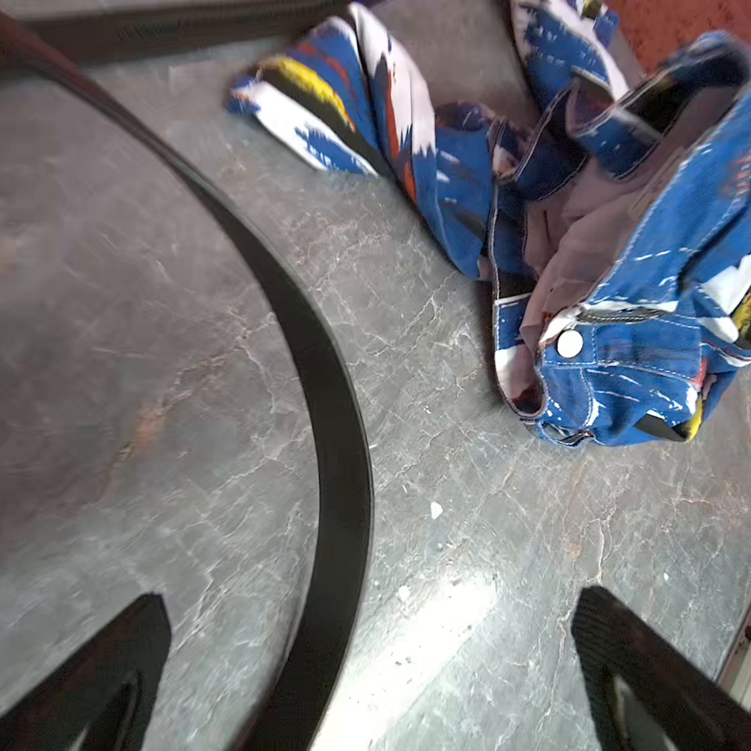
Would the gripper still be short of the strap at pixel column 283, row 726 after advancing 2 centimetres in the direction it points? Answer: Yes.
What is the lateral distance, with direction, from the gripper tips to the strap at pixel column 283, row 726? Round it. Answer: Left by 4 centimetres.
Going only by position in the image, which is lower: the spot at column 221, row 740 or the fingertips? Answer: The spot at column 221, row 740.
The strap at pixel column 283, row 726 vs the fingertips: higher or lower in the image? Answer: Lower.
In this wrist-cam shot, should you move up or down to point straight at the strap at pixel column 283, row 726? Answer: Down.
